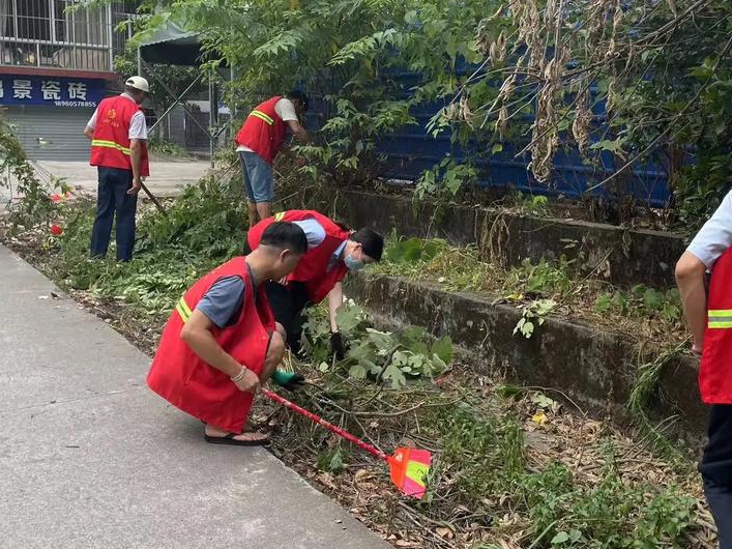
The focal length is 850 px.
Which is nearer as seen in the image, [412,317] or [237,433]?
[237,433]

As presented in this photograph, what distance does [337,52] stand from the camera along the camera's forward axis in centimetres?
722

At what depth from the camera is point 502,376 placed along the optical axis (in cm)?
501

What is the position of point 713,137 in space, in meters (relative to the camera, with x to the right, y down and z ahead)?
(1.66, -0.66, 3.97)

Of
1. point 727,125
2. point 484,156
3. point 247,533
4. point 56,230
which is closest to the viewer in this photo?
point 247,533

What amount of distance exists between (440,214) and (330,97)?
1.79m

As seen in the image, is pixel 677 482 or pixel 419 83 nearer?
pixel 677 482

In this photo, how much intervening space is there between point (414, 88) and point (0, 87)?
15.4 metres

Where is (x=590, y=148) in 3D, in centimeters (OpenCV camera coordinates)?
(134, -75, 498)

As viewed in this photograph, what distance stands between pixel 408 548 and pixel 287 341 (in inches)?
75.9

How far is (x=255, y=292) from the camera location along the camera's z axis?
13.3 ft

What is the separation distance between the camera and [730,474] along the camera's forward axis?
258 cm

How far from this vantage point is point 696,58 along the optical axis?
4.20 metres

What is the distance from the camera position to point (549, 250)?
18.1 feet

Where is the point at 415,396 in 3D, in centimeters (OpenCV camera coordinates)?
(26, 63, 447)

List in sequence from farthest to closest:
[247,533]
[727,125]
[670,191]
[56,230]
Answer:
[56,230] > [670,191] > [727,125] > [247,533]

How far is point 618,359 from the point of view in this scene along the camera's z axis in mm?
4248

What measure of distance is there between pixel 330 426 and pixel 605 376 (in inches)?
56.8

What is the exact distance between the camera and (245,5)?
7.42m

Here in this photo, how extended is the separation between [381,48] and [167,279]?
2574 mm

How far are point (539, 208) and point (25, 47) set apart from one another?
17.4 meters

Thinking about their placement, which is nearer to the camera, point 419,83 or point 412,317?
point 412,317

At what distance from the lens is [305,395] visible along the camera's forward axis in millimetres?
4356
